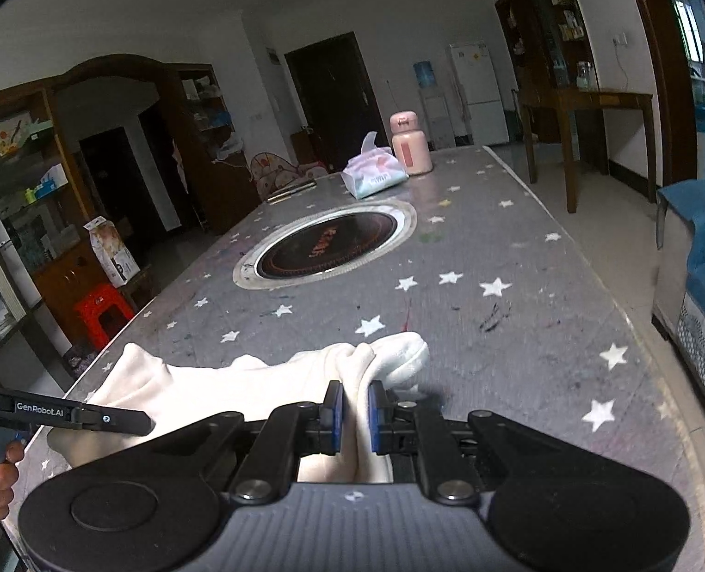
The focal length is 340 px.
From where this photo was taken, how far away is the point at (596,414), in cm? ~16cm
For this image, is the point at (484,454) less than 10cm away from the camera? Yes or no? yes
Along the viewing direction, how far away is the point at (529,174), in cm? ~245cm
